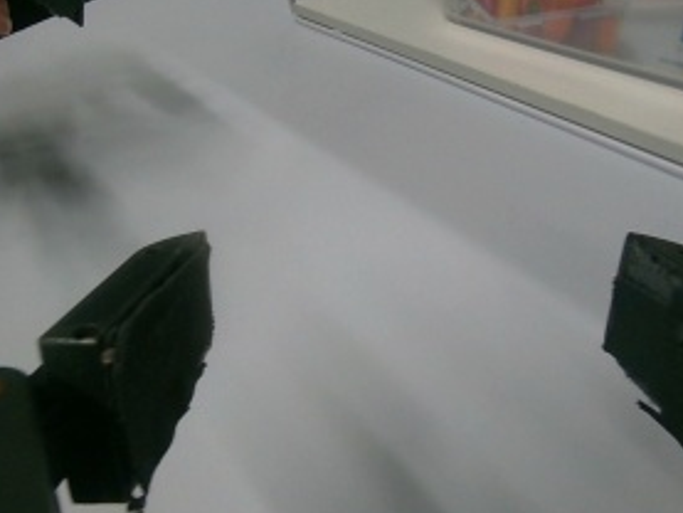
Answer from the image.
Which is the closer of the two, the point at (124,191) or the point at (356,339)? Answer: The point at (356,339).
Is distance camera to the point at (408,238) smaller than 10 cm? Yes or no? Answer: No.
Depth of the point at (163,45) from the viewer in centimetres? Answer: 41.4 cm.
Quick one: how much further out is the point at (228,186) than the point at (346,410) in centimetres? Answer: 9.6 cm.
From this vantage point, how far off is the point at (20,67) in centimetres? Answer: 44.0 cm.
Determine the distance from the point at (346,410) to the point at (408,238). Give it in centimetres. Answer: 8.1 cm.
